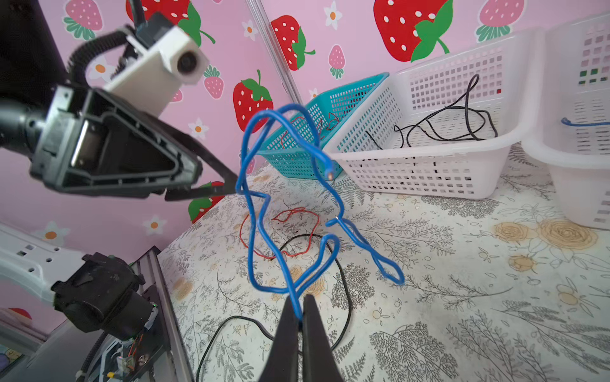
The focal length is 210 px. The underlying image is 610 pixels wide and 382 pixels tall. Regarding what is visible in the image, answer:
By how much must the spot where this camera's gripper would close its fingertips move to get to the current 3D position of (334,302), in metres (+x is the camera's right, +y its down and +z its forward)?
(0.044, 0.091, 0.183)

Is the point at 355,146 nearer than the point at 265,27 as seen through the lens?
Yes

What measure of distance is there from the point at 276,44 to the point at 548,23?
73.4cm

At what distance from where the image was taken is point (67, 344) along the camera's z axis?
1.550 feet

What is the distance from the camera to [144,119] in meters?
0.138

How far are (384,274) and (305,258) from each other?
13.2cm

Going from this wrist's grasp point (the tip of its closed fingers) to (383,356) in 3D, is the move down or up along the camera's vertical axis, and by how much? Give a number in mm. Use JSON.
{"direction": "down", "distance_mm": 108}

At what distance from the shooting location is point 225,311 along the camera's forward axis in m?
0.348

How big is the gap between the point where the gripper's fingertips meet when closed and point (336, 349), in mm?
188

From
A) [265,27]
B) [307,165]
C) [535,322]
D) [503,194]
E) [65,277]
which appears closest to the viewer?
[535,322]

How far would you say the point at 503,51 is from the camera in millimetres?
393

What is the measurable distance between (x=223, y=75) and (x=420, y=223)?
73.8 cm

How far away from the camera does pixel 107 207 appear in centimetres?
58.8

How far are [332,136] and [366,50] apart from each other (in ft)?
1.233

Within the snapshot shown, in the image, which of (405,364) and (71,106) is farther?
(405,364)

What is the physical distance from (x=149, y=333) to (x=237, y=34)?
83.3 cm

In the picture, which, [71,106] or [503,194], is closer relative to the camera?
[71,106]

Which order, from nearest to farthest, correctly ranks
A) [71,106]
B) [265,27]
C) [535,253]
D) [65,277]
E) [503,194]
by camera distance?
[71,106] < [535,253] < [503,194] < [65,277] < [265,27]

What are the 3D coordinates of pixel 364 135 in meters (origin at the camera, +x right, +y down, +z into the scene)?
(0.132, -0.099, 0.449)

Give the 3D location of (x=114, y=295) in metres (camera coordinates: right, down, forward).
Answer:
(-0.300, 0.165, 0.342)

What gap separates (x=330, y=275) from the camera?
1.012ft

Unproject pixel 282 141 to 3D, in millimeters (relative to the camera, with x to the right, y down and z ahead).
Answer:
(-55, -124, 642)

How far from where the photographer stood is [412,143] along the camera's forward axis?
0.450 m

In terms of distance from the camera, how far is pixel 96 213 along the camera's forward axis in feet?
1.889

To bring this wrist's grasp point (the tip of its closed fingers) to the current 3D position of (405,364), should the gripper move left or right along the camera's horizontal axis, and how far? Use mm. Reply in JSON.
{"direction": "right", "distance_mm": 99}

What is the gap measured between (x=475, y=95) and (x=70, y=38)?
932 mm

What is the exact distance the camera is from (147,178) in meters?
0.140
